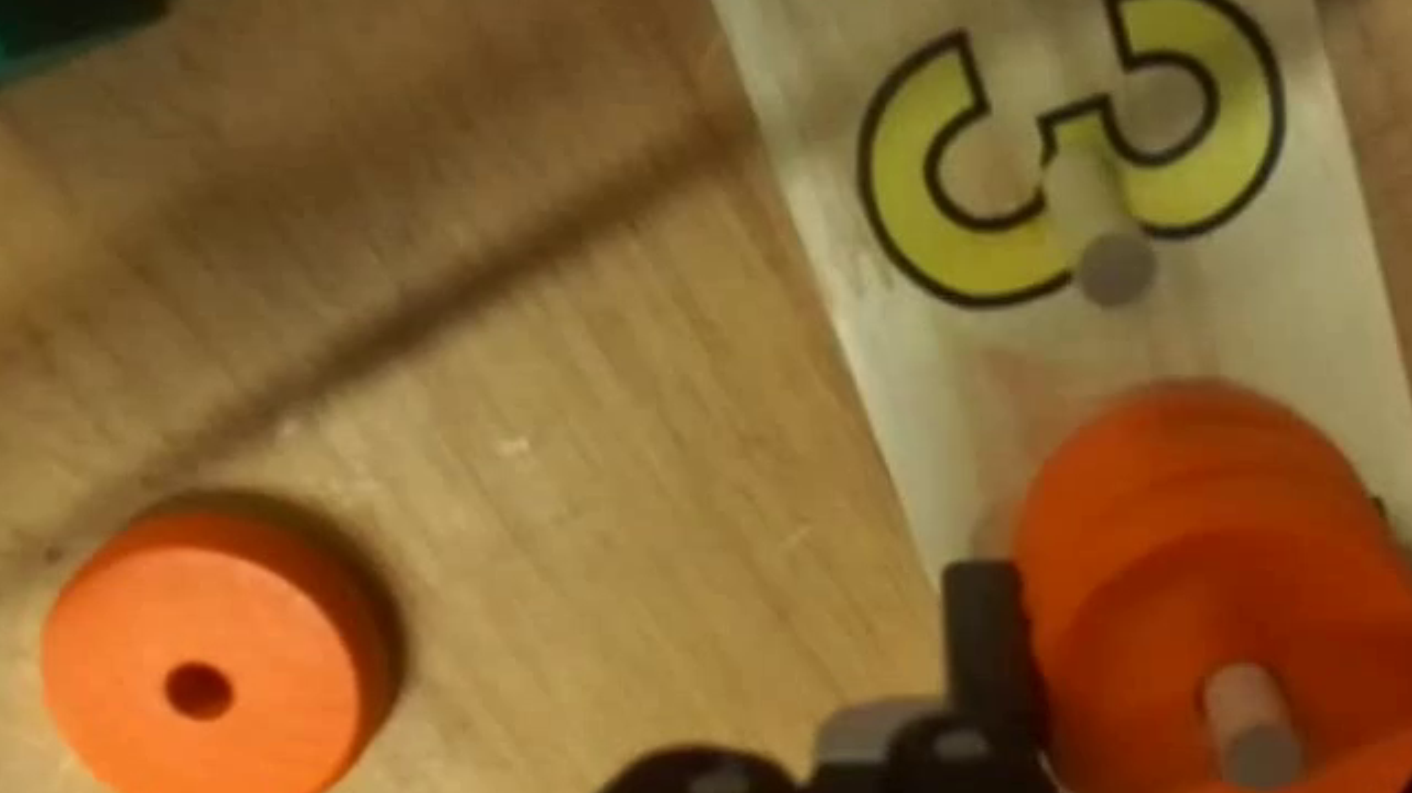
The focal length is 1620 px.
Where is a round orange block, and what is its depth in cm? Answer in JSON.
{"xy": [212, 637], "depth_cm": 17.6}
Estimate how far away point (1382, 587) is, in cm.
14.3
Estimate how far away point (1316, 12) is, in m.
0.162
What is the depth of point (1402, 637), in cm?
14.4
